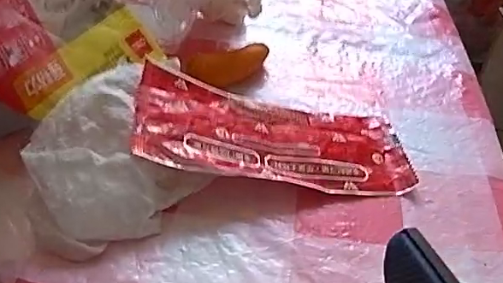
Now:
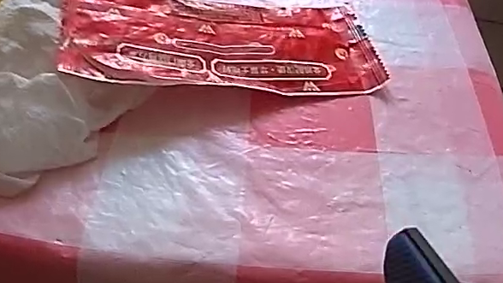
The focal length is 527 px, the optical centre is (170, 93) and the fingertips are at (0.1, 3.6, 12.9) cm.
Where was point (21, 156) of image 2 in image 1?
[93, 226]
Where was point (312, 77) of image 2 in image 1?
[351, 177]
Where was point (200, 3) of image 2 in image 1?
[255, 104]
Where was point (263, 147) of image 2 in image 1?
[306, 236]
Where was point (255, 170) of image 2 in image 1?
[299, 255]
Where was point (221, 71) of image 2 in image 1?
[273, 167]
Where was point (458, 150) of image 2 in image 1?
[476, 246]
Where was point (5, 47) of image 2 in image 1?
[85, 126]
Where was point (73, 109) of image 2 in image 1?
[143, 189]
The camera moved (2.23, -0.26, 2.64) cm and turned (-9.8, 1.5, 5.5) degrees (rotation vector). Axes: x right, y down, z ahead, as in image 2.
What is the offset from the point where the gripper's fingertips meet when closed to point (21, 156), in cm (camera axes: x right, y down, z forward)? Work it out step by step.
Same point in image 1: (93, 226)
Lens distortion: small
With the camera's turn undone = (93, 226) rotated by (9.8, -1.5, -5.5) degrees = (90, 141)
Parallax in x = 90 - 21 = 69 px
Pixels from centre = 90 - 170 = -80 px
Depth = (focal length × move right - pixels from centre × move ahead) / parallax = (527 × 2.23 - (-80) × 2.64) / 69 = (1175.21 - (-211.2)) / 69 = 1386.41 / 69 = 20.1 cm
Right of the camera ≈ -5.9 cm
Down from the camera ≈ 2.5 cm
From the fingertips = (right, down, depth) - fingertips = (-5.9, 2.5, 20.1) - (0.1, 3.6, 12.9) = (-6.0, -1.1, 7.2) cm
Would closing now pinch that exact spot? no
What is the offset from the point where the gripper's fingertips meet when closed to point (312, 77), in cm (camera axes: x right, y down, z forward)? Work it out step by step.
Same point in image 1: (351, 177)
Lens distortion: too large to triangulate
Depth by eye ≈ 23.4 cm
Right of the camera ≈ 6.5 cm
Down from the camera ≈ -0.8 cm
From the fingertips = (right, down, depth) - fingertips = (6.5, -0.8, 23.4) - (0.1, 3.6, 12.9) = (6.4, -4.4, 10.5) cm
Would closing now pinch that exact spot? no
